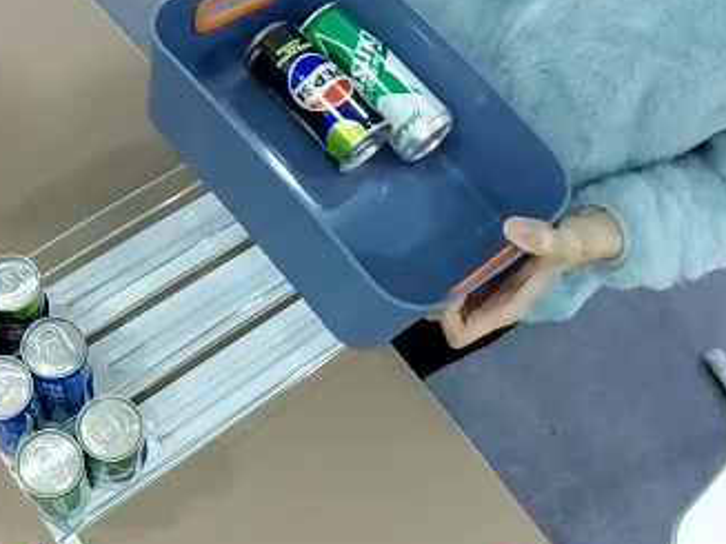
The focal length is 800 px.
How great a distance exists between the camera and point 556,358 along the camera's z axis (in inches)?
77.20

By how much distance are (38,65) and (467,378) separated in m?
1.287

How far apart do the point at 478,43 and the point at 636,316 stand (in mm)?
1598

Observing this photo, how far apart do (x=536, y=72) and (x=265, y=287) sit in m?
0.345

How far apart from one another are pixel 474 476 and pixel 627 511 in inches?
49.62

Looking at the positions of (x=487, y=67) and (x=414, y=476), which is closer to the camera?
(x=487, y=67)

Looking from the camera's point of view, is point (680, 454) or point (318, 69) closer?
point (318, 69)

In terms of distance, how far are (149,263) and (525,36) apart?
1.374ft

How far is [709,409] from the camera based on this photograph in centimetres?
204.3

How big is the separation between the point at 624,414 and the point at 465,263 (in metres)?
1.519

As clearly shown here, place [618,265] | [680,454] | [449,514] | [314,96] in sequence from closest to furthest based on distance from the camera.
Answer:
1. [314,96]
2. [618,265]
3. [449,514]
4. [680,454]

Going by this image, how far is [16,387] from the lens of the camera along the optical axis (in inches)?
21.80

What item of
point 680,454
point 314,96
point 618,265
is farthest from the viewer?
point 680,454

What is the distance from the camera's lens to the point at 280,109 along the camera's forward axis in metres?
0.616

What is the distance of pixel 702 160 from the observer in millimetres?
628

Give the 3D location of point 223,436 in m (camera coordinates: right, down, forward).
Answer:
(-0.129, 0.153, 0.725)

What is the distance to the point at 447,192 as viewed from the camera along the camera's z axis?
634 millimetres

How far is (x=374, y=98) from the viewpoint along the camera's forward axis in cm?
58.9

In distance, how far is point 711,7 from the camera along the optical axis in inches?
19.93

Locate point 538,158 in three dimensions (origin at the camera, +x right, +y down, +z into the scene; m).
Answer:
(0.132, -0.085, 0.589)

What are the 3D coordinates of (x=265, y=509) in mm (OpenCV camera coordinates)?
(-87, 218, 707)

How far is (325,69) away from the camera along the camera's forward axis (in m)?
0.582

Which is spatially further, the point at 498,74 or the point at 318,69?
the point at 498,74
